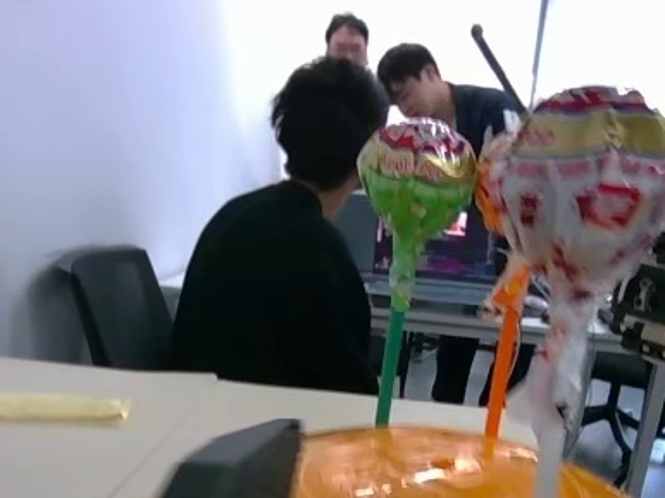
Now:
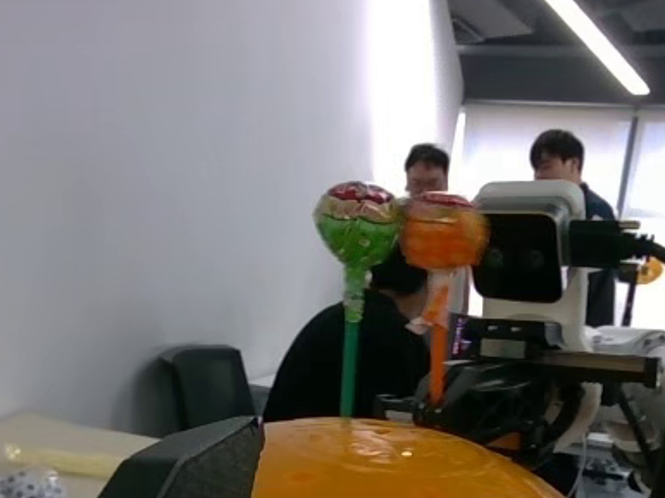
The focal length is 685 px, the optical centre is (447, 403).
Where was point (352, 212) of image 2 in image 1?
moved
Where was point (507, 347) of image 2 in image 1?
moved
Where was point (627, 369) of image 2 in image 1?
moved
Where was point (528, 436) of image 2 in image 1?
moved
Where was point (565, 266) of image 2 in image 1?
moved
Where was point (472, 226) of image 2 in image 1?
moved
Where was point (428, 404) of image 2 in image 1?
moved
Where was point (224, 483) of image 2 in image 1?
on the gripper
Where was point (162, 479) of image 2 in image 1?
on the gripper
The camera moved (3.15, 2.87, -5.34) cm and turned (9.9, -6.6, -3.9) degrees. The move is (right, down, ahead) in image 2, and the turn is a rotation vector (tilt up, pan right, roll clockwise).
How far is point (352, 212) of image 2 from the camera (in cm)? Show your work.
In image 1: it moved, so can't triangulate
Depth by eye ≈ 22.0 cm
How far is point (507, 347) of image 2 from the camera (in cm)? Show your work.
In image 1: it moved, so can't triangulate
Depth by eye ≈ 28.5 cm
